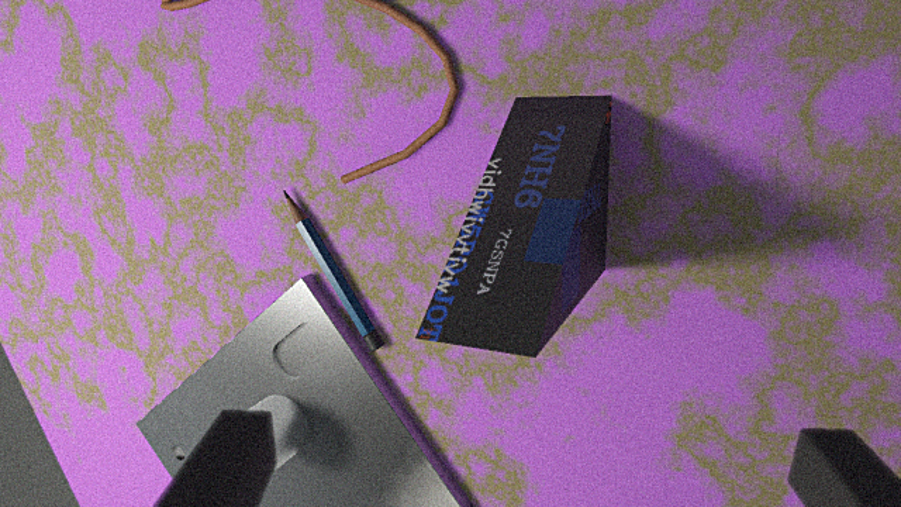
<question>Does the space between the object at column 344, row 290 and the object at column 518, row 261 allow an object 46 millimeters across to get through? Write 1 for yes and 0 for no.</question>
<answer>1</answer>
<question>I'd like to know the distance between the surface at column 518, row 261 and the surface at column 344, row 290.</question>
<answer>around 152 millimeters</answer>
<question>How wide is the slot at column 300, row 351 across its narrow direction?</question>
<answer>around 25 millimeters</answer>
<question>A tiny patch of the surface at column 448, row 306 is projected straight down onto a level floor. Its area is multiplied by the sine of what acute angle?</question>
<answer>around 37 degrees</answer>
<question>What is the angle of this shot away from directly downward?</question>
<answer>around 29 degrees</answer>
